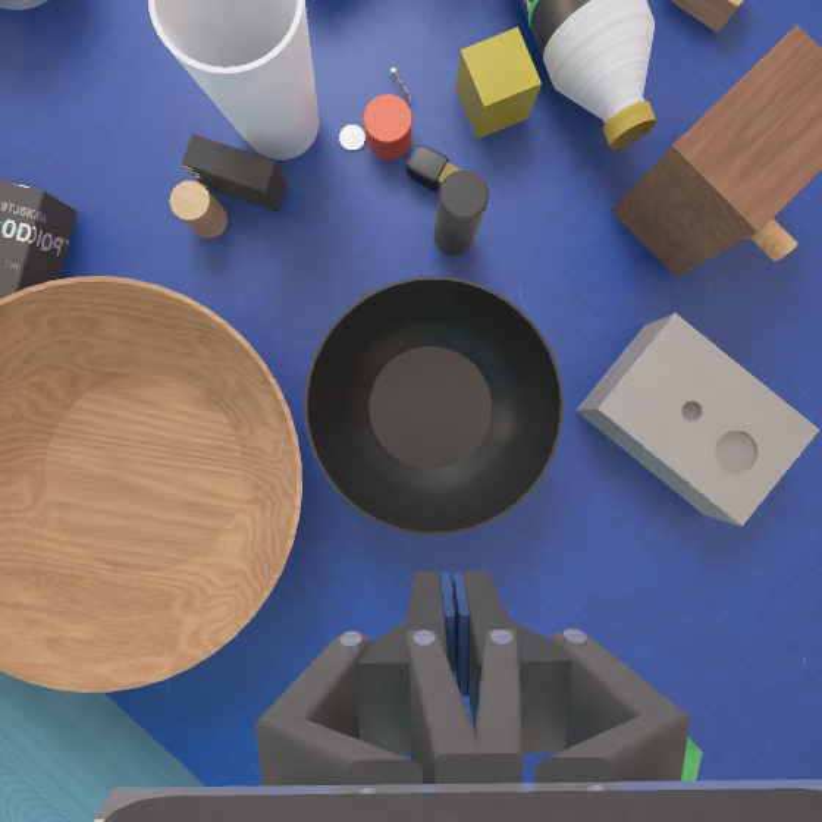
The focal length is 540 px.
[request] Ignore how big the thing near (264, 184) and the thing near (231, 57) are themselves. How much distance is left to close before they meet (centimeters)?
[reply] 1.0
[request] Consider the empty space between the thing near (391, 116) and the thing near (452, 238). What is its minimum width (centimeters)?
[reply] 5.4
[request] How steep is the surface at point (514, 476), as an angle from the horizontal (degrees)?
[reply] 64
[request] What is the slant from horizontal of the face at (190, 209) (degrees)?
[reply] 0
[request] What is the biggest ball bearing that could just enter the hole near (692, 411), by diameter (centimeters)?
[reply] 1.3
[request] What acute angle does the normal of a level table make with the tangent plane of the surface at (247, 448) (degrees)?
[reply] 54
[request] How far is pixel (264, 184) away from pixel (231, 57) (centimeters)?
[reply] 8.1
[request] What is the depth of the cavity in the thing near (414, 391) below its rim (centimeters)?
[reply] 5.5
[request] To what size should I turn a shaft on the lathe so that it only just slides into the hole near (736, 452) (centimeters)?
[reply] 2.7
